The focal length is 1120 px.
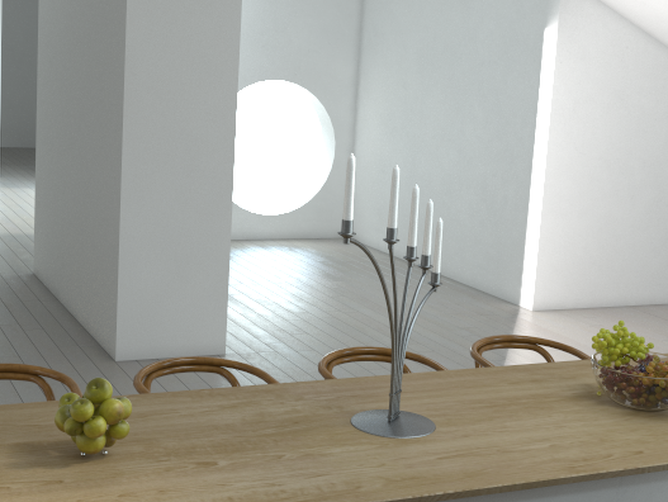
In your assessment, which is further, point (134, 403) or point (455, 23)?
point (455, 23)

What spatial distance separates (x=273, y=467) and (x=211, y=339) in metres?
4.03

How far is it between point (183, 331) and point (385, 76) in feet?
15.9

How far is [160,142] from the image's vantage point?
21.9 feet

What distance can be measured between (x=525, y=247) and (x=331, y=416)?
5.68 metres

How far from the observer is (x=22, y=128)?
1905cm

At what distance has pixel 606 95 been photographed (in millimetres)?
8832

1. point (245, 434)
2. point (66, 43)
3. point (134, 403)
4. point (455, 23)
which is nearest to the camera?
point (245, 434)

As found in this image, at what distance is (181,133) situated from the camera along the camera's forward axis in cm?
673

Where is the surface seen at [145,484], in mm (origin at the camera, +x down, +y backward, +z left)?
(600, -2901, 485)

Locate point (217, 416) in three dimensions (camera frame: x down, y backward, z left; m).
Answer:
(0.51, -3.46, 0.36)

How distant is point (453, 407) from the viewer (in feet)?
12.1

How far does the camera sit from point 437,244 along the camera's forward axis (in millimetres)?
3662

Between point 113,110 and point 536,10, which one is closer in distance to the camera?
point 113,110

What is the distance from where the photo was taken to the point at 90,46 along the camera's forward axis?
23.8 feet

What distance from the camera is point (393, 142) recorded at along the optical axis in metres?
10.9

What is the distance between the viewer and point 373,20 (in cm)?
1126

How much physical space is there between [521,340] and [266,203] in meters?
9.31

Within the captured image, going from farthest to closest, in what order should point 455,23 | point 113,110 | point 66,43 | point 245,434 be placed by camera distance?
point 455,23 → point 66,43 → point 113,110 → point 245,434

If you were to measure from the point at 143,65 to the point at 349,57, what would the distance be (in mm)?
5183

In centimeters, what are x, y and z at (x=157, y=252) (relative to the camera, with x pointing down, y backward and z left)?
(1, -681, 107)

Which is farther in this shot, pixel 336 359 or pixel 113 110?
pixel 113 110

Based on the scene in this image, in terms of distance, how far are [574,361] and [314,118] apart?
2199cm
